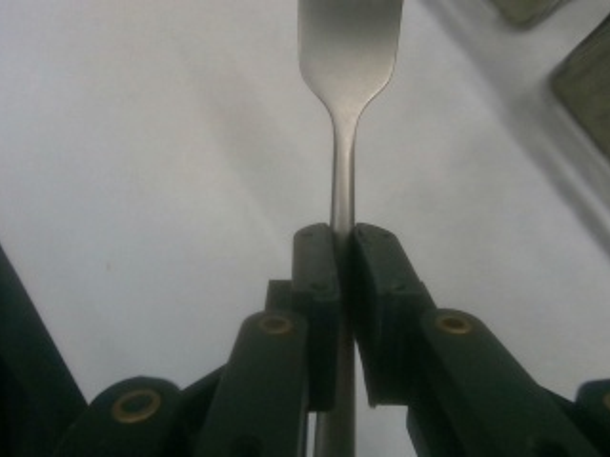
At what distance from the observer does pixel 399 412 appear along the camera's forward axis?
0.555ft

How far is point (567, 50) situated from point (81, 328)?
0.249 metres

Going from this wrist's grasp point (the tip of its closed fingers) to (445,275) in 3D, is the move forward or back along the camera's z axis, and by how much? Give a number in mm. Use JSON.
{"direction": "forward", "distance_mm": 63}

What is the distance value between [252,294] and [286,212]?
0.039m

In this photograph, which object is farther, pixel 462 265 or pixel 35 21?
pixel 35 21

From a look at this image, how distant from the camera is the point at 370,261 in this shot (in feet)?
0.257

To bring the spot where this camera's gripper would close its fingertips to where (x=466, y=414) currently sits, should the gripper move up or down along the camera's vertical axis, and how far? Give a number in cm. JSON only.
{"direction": "down", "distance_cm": 1.6}

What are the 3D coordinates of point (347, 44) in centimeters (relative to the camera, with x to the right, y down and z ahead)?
(0.8, -3.6, 8.1)

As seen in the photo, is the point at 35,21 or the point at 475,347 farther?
the point at 35,21

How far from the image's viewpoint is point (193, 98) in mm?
192

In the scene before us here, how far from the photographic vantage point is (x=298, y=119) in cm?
18.9

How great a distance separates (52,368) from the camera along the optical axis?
0.586ft

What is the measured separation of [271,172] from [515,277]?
0.114 metres

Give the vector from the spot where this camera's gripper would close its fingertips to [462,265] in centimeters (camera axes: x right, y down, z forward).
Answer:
(5.8, 0.9, 6.3)

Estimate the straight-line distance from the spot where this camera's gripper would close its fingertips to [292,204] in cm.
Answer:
7.4

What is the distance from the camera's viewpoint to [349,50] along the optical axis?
81 millimetres

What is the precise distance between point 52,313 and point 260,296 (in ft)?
0.302

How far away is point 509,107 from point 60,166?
0.206 meters

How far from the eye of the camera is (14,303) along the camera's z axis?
0.601 feet

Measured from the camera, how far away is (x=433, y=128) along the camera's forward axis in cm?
18.5

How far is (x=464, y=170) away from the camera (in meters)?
0.181

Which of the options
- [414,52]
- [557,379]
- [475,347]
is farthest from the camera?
[414,52]

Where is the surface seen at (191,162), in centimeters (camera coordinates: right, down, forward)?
(-5.1, -3.0, 18.8)

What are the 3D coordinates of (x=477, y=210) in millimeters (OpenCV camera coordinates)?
(74, -8, 179)

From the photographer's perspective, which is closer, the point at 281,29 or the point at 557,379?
the point at 557,379

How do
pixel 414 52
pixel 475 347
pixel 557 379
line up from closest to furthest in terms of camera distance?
pixel 475 347, pixel 557 379, pixel 414 52

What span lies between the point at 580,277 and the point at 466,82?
0.097 m
